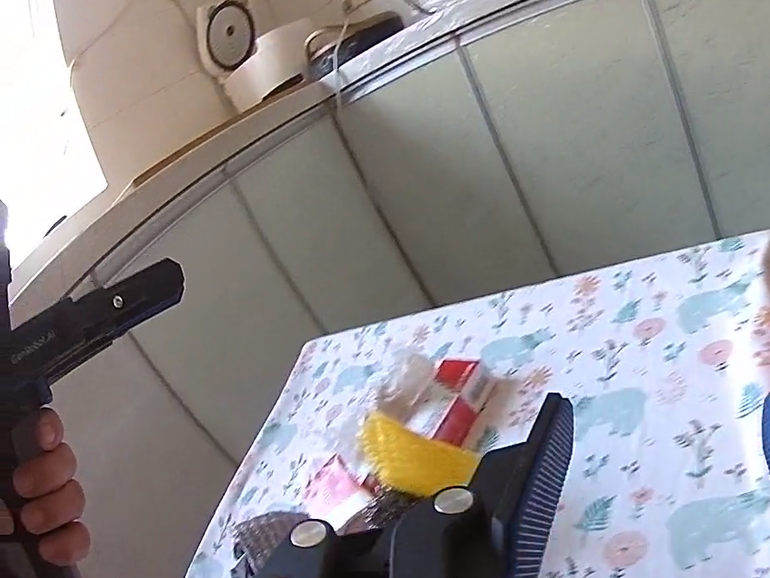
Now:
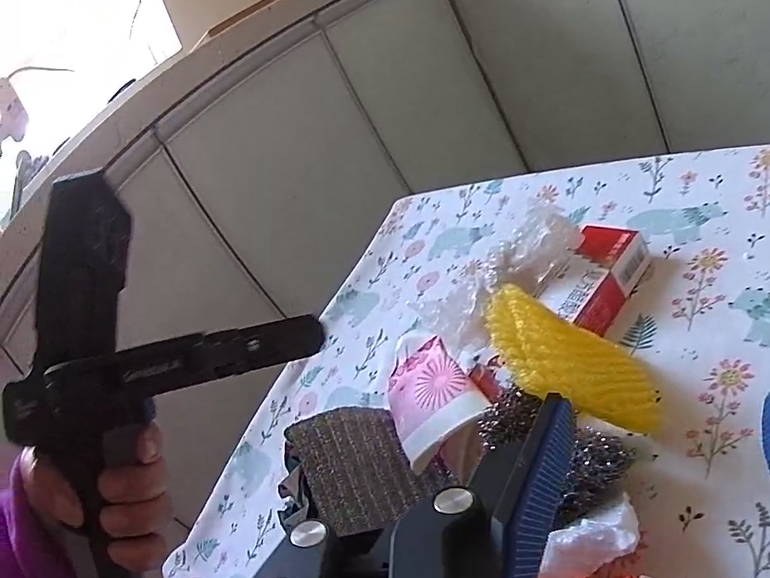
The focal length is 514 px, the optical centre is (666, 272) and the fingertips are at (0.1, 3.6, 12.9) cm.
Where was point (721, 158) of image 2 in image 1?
[551, 289]
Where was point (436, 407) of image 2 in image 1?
[336, 505]
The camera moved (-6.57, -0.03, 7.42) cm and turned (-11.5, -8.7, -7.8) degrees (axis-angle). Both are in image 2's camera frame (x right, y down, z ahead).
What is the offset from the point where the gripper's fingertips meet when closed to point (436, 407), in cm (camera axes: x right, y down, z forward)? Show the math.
Match in image 1: (336, 505)
Lens distortion: too large to triangulate
Depth by eye ≈ 21.1 cm
Right of the camera ≈ -10.4 cm
Down from the camera ≈ 6.2 cm
From the fingertips = (right, down, depth) - fingertips = (-10.4, 6.2, 21.1) - (0.1, 3.6, 12.9) = (-10.5, 2.6, 8.2) cm
Between the fingers? no
